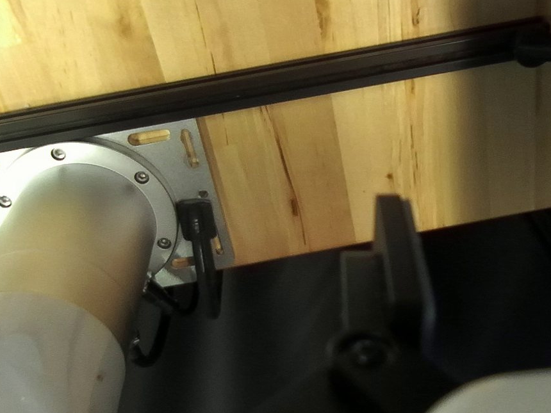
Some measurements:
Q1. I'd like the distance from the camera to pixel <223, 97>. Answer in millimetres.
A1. Approx. 453 mm.

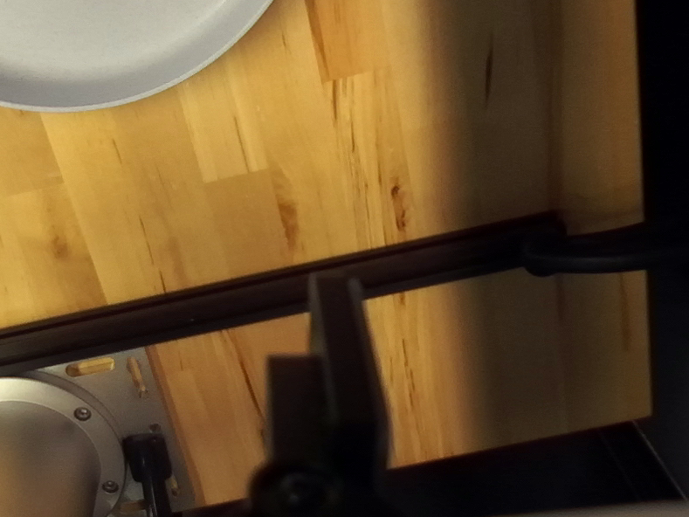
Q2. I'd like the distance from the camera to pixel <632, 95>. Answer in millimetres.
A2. Approx. 490 mm.

